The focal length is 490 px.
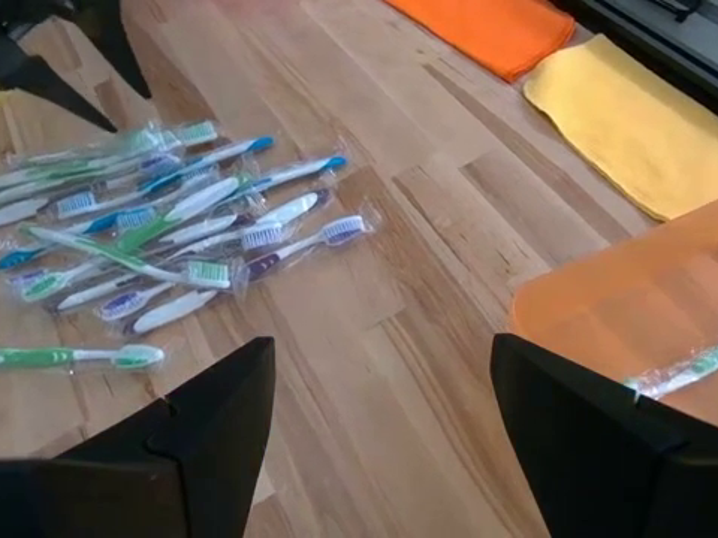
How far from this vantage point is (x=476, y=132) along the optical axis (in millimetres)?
387

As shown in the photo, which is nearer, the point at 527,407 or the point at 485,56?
the point at 527,407

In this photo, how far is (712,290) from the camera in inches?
12.02

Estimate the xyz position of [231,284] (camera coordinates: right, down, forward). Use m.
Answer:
(-0.090, 0.011, 0.337)

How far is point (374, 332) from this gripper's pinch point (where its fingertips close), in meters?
0.208

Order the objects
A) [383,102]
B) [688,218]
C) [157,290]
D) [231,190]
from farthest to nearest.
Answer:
[383,102]
[231,190]
[157,290]
[688,218]

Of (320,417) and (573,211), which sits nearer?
(320,417)

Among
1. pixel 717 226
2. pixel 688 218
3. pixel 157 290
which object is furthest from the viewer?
pixel 157 290

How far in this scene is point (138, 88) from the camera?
0.363 metres

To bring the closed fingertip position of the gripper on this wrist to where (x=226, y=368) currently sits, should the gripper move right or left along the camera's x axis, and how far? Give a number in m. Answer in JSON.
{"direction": "left", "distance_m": 0.031}

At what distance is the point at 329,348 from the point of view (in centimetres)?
31.4

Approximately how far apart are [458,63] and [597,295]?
23.8 cm

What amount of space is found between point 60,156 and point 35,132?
1.97 inches

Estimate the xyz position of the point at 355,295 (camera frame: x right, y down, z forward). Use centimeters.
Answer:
(-0.3, 1.8, 33.0)

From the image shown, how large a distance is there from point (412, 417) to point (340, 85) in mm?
291

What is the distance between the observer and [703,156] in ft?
1.152

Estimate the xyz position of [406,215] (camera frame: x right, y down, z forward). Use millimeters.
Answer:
(34, -39, 356)

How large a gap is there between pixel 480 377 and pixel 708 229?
6.28 inches

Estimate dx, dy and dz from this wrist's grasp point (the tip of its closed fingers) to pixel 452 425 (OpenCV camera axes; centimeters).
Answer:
(4.7, 7.3, 17.5)

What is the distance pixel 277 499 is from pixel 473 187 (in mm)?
250

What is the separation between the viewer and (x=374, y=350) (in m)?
0.310

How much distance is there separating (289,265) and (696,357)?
26.0 centimetres

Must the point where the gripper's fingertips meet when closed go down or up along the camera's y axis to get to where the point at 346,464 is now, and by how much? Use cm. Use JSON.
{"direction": "down", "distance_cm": 9.4}

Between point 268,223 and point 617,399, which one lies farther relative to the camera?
point 268,223

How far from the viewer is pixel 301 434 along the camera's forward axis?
0.950 feet

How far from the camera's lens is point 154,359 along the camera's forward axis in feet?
1.034

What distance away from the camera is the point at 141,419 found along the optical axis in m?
0.066
